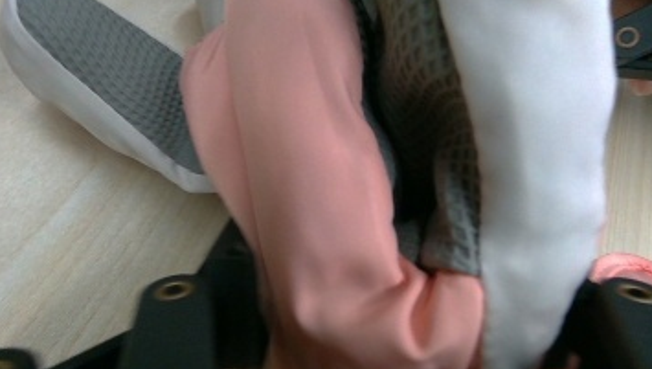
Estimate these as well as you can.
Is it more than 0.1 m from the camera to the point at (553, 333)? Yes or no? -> no
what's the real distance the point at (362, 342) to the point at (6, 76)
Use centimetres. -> 10.2 cm
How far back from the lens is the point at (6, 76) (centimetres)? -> 9.8 cm
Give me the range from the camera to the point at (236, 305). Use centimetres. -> 6.8 cm
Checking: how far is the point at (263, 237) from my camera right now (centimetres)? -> 6.7 cm
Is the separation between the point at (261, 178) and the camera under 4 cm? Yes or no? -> no
